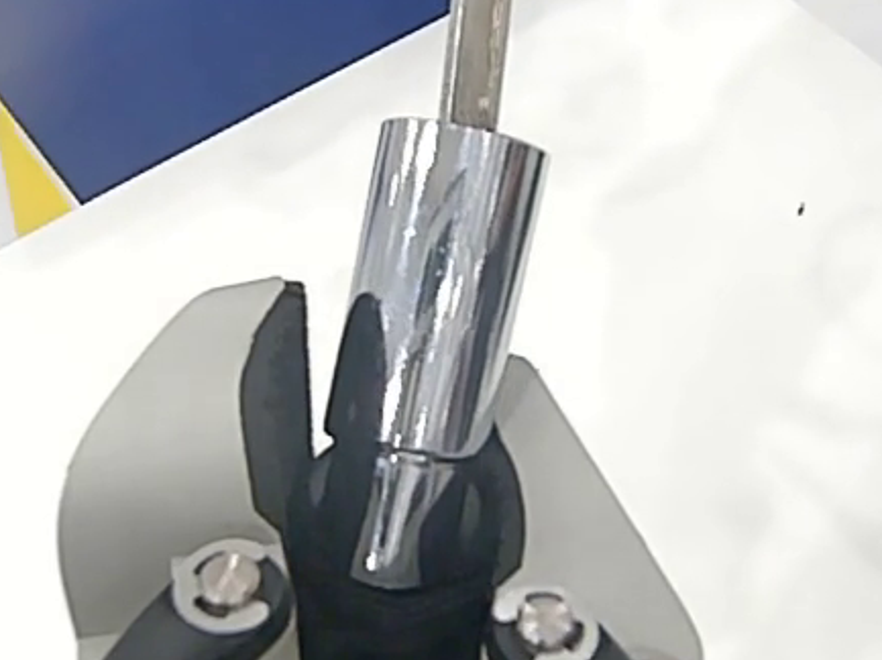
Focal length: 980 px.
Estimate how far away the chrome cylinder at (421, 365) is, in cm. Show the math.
Real span ~ 5.0 cm
Opposite edges: (379, 585), (467, 127)
Apparent span = sqrt((467 - 379)**2 + (585 - 127)**2) = 466 px
Distance from the camera = focal length * real span / apparent span = 980 * 5.0 / 466 = 10.5 cm
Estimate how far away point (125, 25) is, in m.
0.565
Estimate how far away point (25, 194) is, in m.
1.596
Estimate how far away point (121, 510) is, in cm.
10.1
